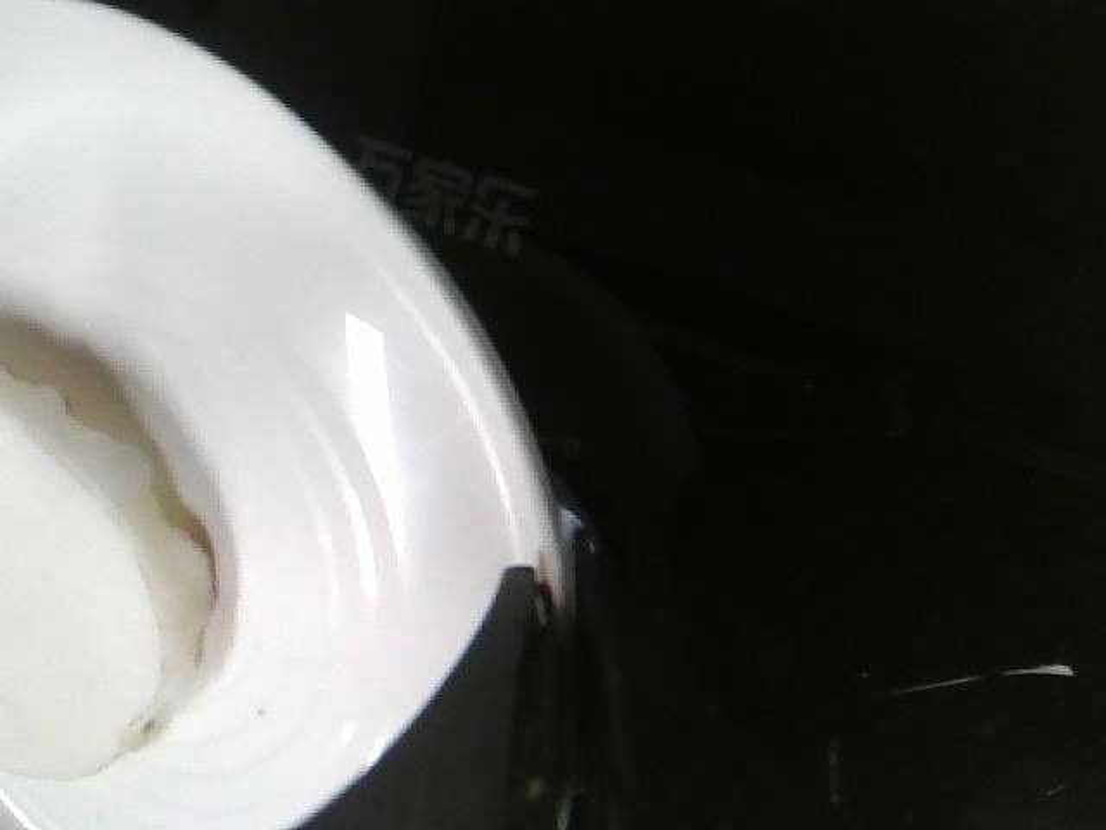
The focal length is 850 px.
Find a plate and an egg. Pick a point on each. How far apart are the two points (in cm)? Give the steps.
Plate: pixel (348, 363), depth ≈ 12.4 cm
Egg: pixel (69, 606), depth ≈ 14.3 cm
Offset in the image plane ≈ 6.4 cm
Depth offset = 14.3 - 12.4 = 1.9 cm
Straight-line distance = √(offset in the image plane² + depth offset²) = √(6.4² + 1.9²) = 6.7 cm
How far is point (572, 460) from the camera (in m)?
0.176
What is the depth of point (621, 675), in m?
0.077
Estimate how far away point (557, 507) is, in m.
0.113
